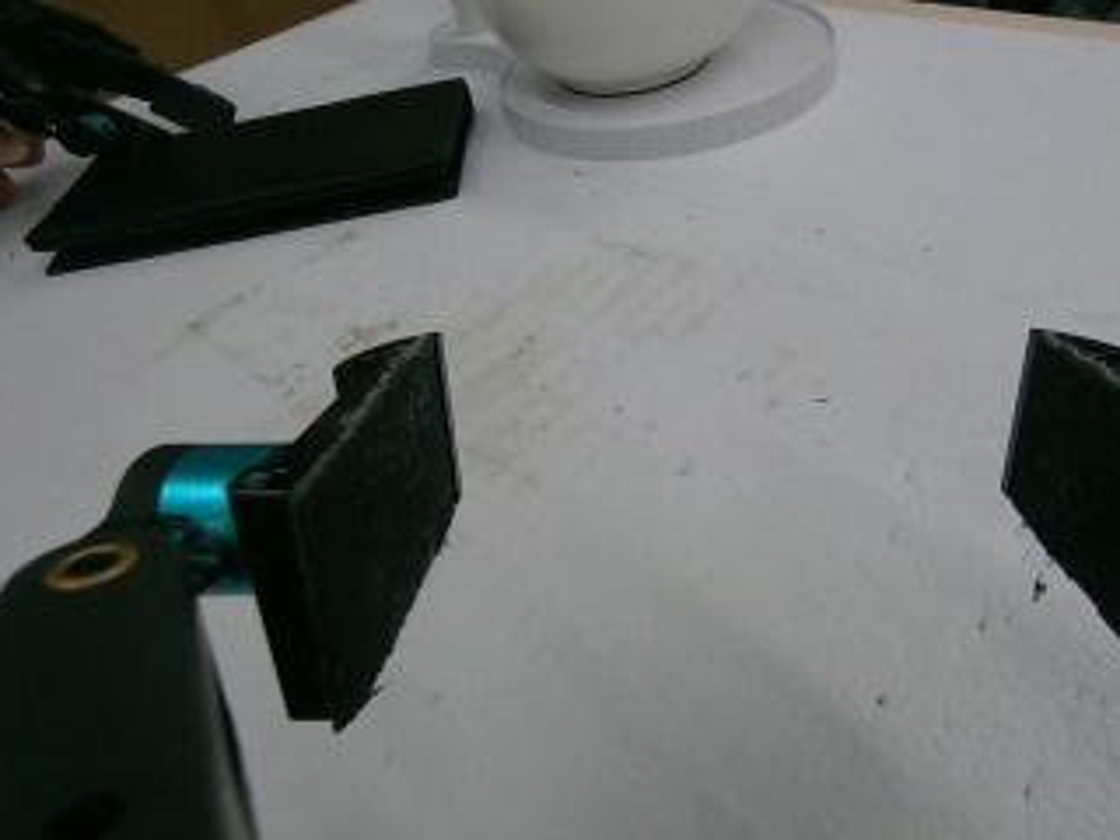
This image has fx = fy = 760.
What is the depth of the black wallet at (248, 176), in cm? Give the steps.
Physical size ~ 18.9 cm
Edges: (49, 214), (466, 135)
Apparent size = sqrt((466 - 49)**2 + (214 - 135)**2) = 424 px
Depth = focal length * physical size / apparent size = 760 * 18.9 / 424 = 33.9 cm
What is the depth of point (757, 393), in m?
0.22
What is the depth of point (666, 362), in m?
0.23
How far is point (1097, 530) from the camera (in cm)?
8.9
